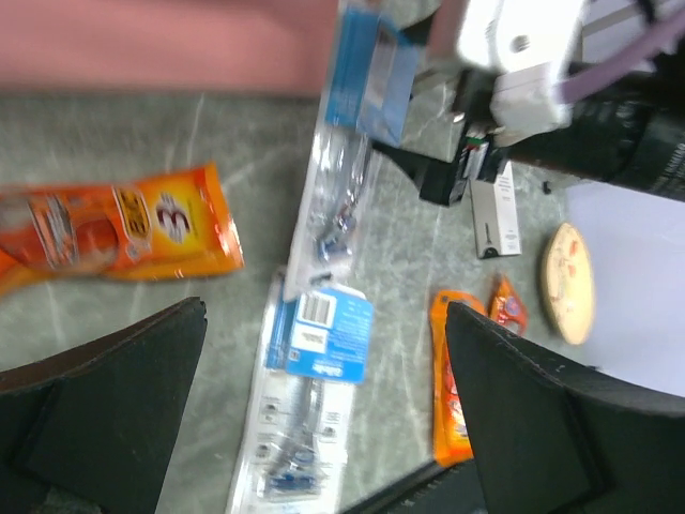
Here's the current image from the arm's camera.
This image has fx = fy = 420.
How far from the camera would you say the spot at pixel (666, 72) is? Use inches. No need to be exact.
7in
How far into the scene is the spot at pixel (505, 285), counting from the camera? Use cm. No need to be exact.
55cm
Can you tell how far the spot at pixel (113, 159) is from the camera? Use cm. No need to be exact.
26cm
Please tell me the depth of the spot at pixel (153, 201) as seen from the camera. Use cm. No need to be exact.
24cm
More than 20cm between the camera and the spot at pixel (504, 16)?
no
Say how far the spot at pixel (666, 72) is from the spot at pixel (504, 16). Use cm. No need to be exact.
11cm
